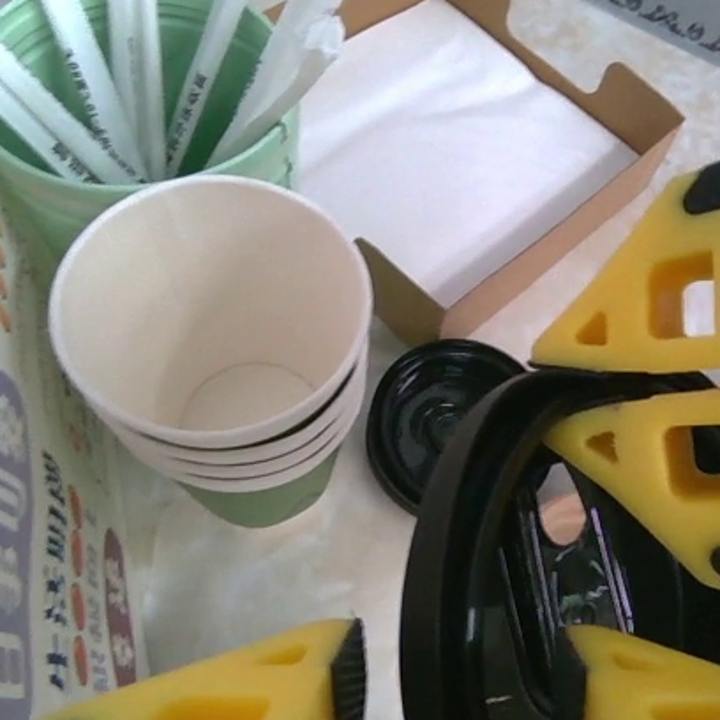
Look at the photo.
From the camera's view, the space between the black lid at (440, 378) and the takeout coffee cup at (212, 299) lies on which side of the takeout coffee cup at (212, 299), left or right?
Right
If the arm is centered on the black lid at (440, 378) and needs to be centered on the takeout coffee cup at (212, 299), does it move right or left in the camera view?
Left
